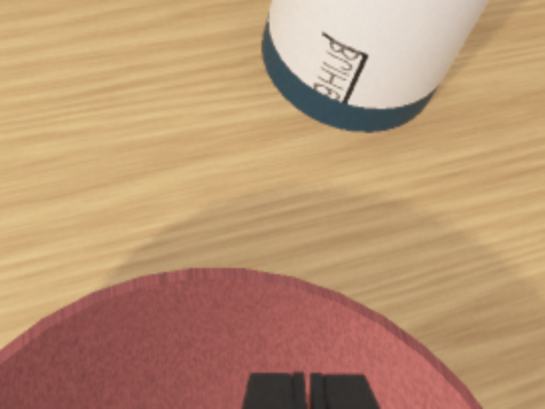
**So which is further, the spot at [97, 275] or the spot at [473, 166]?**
spot at [473, 166]

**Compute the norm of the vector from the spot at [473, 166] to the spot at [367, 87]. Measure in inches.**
2.1

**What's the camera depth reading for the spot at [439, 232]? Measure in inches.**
11.3

